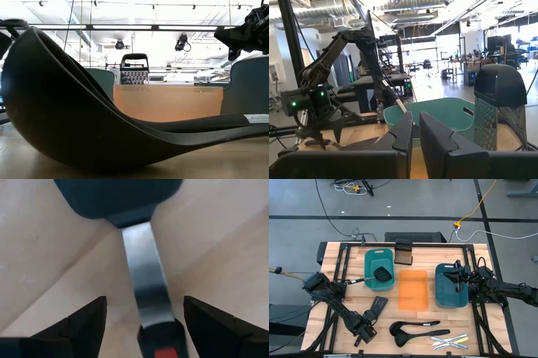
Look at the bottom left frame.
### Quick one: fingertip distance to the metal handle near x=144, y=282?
18 millimetres

